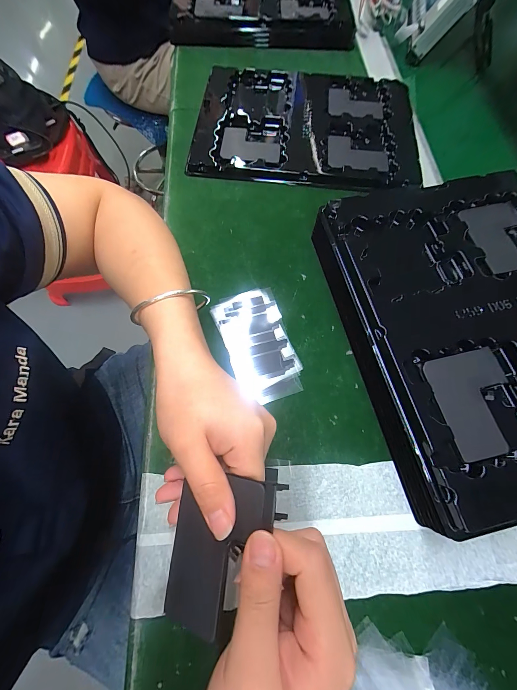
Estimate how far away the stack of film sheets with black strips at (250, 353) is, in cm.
27.4
